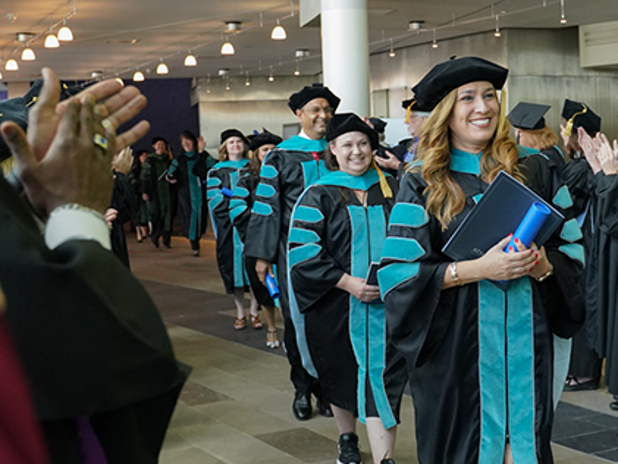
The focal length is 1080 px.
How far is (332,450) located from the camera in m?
6.24

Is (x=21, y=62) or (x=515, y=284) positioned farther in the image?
(x=21, y=62)

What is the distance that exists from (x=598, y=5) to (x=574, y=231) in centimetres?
1216

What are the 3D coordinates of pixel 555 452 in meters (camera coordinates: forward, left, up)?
(5.74, -1.34, -1.21)

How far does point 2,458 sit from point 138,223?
24.0 m

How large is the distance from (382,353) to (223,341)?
17.0 feet

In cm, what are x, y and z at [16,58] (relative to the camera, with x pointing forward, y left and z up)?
(2116, 541, 322)

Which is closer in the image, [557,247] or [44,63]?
[557,247]

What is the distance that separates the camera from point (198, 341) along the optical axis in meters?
10.5

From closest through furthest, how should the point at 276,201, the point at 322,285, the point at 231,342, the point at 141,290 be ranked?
the point at 141,290
the point at 322,285
the point at 276,201
the point at 231,342

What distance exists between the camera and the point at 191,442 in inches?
261

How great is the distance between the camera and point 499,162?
3.66 metres

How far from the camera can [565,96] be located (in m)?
17.7

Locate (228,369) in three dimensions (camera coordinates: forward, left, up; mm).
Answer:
(9025, 665, -1142)

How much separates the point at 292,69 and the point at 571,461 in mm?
21305

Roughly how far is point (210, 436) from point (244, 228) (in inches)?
128

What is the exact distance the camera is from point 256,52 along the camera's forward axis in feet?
70.9

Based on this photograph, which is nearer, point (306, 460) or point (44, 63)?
point (306, 460)

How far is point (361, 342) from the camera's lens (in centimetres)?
552

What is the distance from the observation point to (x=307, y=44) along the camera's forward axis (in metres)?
20.2

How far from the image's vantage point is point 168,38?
19.4m

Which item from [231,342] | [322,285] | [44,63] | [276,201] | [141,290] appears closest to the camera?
[141,290]

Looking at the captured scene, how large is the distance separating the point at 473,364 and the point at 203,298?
10508 mm
